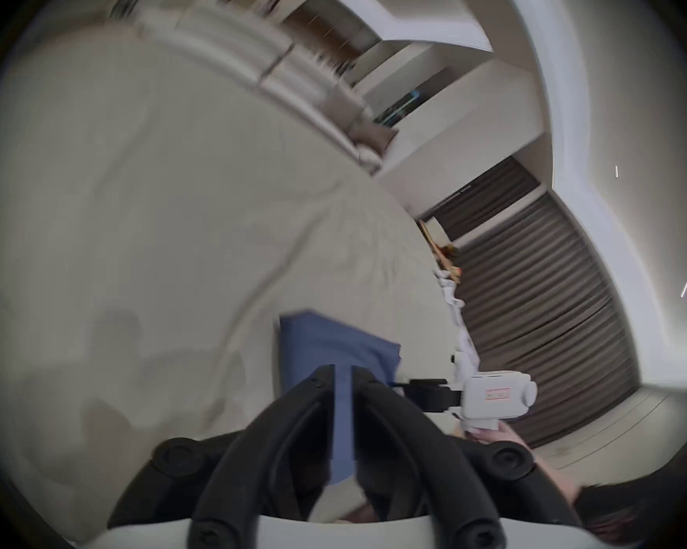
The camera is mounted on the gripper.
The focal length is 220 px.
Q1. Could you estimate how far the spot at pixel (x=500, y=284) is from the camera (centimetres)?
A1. 272.5

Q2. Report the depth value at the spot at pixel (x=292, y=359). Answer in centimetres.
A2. 22.0

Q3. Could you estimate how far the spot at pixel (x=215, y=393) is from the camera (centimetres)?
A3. 14.9

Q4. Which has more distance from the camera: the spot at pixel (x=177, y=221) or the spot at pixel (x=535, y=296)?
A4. spot at pixel (x=535, y=296)

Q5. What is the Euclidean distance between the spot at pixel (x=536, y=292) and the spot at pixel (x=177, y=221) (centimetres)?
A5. 354.9

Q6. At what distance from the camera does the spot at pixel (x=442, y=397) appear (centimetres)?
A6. 26.5

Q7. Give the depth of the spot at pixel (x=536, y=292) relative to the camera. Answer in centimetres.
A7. 232.9

